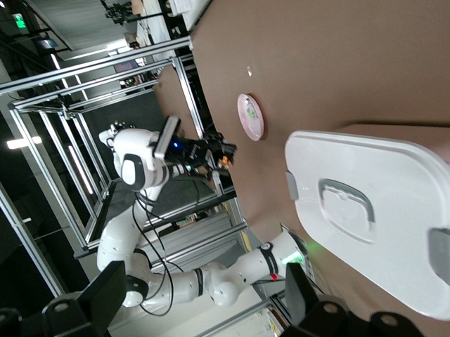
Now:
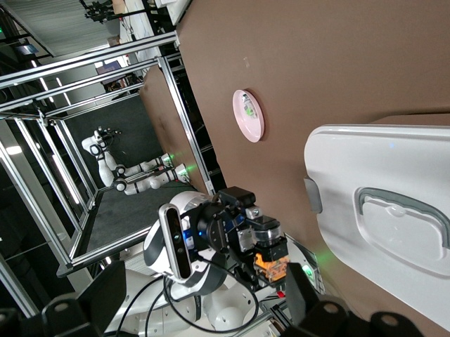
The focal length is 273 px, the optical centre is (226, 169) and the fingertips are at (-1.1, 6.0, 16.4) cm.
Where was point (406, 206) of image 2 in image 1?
[348, 192]
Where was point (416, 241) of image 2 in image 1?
[354, 218]
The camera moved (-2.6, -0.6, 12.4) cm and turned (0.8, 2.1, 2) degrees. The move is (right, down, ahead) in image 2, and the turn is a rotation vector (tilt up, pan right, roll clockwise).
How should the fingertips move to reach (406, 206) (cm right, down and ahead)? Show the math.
Match in image 1: (348, 192)
Lens distortion: small
Without the rotation = (348, 192) rotated by (-0.8, -2.1, -2) degrees = (337, 191)
Disparity in x = 337 - 406 = -69 px
Pixels from centre = 337 - 226 = 111 px
Depth = (focal length * move right - pixels from centre * move ahead) / disparity = (273 * (-2.6) - 111 * 12.4) / (-69) = (-709.8 - 1376.4) / (-69) = -2086.2 / (-69) = 30.2 cm
Right of the camera ≈ 20.1 cm
Down from the camera ≈ 4.2 cm
Offset = (right, down, depth) - fingertips = (20.1, 4.2, 30.2) - (-1.1, 6.0, 16.4) = (21.2, -1.8, 13.8) cm
Would closing now pinch that exact spot? no
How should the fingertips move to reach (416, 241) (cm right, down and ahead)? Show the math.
Match in image 1: (354, 218)
Lens distortion: small
Without the rotation = (354, 218) rotated by (-0.8, -2.1, -2) degrees = (344, 217)
Disparity in x = 344 - 416 = -72 px
Pixels from centre = 344 - 226 = 118 px
Depth = (focal length * move right - pixels from centre * move ahead) / disparity = (273 * (-2.6) - 118 * 12.4) / (-72) = (-709.8 - 1463.2) / (-72) = -2173 / (-72) = 30.2 cm
Right of the camera ≈ 21.3 cm
Down from the camera ≈ 8.1 cm
Offset = (right, down, depth) - fingertips = (21.3, 8.1, 30.2) - (-1.1, 6.0, 16.4) = (22.4, 2.1, 13.8) cm
Would closing now pinch that exact spot? no
